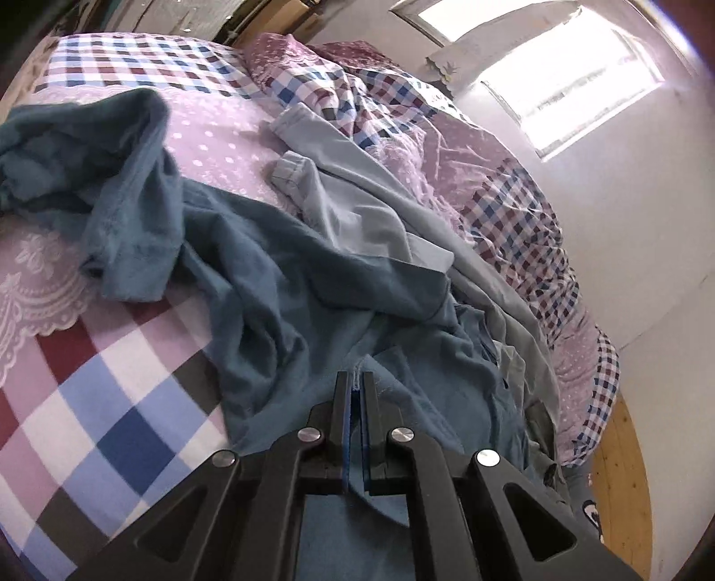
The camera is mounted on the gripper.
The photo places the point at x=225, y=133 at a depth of 23.2 cm.
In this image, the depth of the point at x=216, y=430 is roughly 10.2 cm.
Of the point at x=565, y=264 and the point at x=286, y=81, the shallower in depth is the point at x=286, y=81.
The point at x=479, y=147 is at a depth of 56.2 cm.
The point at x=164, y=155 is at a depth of 9.4 cm.
